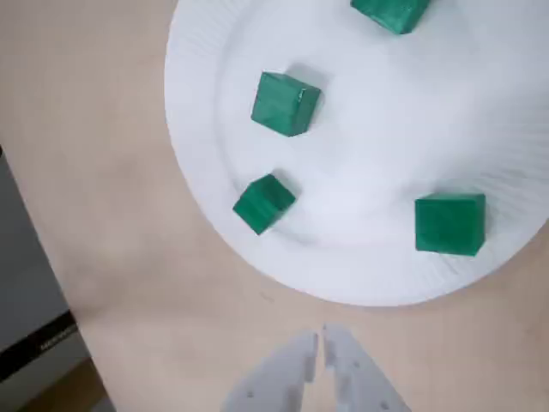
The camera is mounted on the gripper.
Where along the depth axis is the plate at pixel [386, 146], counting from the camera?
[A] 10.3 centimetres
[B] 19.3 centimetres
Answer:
[B] 19.3 centimetres
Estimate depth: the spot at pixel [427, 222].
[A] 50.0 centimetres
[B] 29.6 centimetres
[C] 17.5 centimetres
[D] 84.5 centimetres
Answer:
[C] 17.5 centimetres
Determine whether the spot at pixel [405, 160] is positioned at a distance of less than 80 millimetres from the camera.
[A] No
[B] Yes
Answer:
[A] No
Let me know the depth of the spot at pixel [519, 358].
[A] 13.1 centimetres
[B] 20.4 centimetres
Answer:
[B] 20.4 centimetres
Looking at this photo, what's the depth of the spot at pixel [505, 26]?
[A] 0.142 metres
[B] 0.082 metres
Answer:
[A] 0.142 metres
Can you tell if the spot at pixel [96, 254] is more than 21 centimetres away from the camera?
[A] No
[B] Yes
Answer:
[B] Yes
